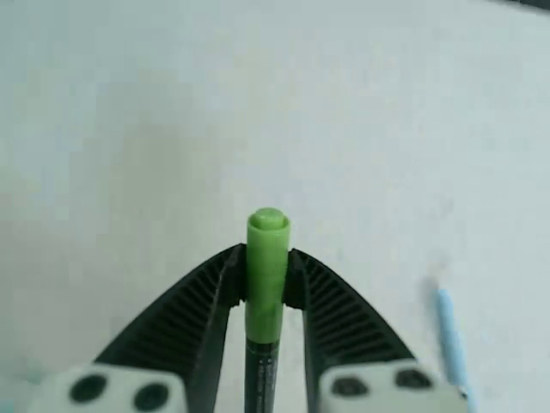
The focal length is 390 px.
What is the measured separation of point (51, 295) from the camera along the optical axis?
314 mm

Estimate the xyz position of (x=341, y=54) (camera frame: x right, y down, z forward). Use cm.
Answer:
(5.0, -13.1, 33.4)

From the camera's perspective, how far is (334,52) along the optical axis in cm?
33.5

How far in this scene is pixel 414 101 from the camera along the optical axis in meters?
0.32

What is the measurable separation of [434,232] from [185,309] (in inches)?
9.83

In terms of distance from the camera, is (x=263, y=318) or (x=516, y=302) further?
(x=516, y=302)

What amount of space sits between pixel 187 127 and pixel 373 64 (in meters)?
0.17

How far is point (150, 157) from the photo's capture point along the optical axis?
1.081 feet

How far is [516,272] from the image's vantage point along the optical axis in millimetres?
295

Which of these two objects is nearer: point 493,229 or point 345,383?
point 345,383

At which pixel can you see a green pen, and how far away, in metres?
(268, 246), 0.121 metres

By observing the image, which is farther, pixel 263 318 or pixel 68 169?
pixel 68 169

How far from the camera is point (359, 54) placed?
1.093ft

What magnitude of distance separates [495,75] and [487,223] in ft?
0.41

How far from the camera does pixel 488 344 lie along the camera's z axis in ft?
0.94

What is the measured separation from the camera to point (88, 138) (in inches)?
13.20

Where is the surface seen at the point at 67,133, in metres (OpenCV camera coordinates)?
(-0.187, -0.063, 0.337)

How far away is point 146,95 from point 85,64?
6.5 centimetres
